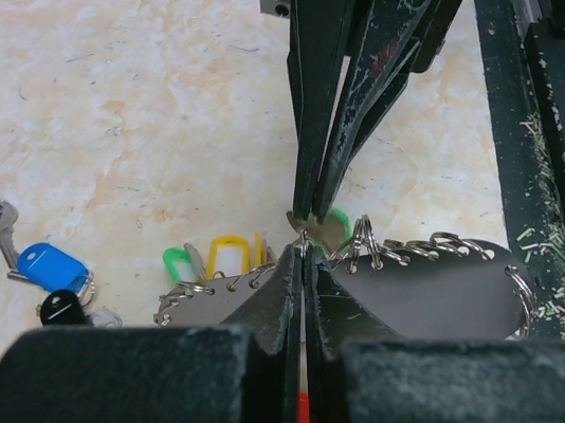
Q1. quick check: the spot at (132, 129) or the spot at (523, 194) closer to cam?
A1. the spot at (523, 194)

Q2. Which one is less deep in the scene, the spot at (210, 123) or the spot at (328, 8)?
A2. the spot at (328, 8)

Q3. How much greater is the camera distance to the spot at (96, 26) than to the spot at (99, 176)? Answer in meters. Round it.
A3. 0.09 m

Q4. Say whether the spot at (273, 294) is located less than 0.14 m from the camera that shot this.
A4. yes

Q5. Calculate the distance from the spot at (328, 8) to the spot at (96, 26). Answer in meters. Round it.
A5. 0.34 m

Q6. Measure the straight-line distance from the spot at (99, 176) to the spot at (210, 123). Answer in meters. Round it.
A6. 0.08 m

